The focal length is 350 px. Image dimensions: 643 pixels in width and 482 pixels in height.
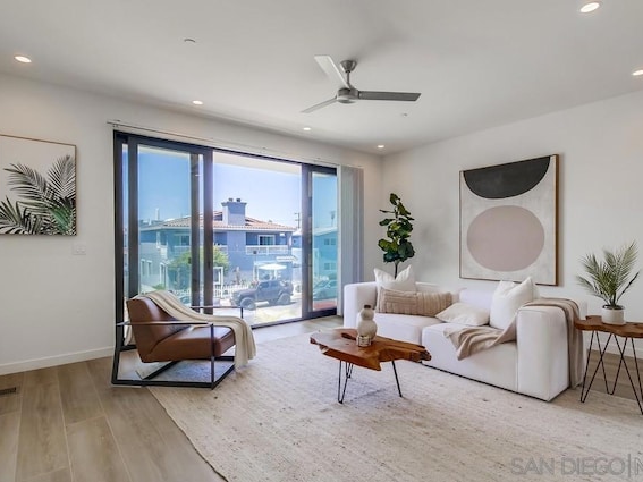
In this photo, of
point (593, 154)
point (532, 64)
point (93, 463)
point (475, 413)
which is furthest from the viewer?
point (593, 154)

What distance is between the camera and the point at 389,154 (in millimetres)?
6389

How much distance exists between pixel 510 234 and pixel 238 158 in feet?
12.8

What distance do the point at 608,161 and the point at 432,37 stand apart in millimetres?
2726

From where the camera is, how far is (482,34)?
262 centimetres

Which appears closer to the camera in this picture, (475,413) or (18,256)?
(475,413)

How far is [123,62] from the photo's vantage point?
3049 millimetres

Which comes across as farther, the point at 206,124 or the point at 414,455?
the point at 206,124

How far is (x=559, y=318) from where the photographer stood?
2.73m

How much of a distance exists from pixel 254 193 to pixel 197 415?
339 cm

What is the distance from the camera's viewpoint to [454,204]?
533 cm

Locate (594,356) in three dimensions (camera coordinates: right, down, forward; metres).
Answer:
(2.98, 1.26, 3.77)

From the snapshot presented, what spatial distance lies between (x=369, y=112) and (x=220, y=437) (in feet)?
12.2

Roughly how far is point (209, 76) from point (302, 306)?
3.58 meters

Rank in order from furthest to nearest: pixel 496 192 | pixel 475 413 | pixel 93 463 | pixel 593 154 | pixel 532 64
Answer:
pixel 496 192 > pixel 593 154 > pixel 532 64 > pixel 475 413 > pixel 93 463

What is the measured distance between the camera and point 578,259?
410 cm

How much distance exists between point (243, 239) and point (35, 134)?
8.45 ft

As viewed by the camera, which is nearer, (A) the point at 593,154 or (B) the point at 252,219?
(A) the point at 593,154

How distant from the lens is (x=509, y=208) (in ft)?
15.3

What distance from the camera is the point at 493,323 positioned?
331cm

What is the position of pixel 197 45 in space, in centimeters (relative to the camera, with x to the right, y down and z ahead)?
(-99, -157, 278)

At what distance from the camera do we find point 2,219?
3.25 metres

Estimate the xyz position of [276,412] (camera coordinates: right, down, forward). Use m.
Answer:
(-0.33, 1.25, 2.53)
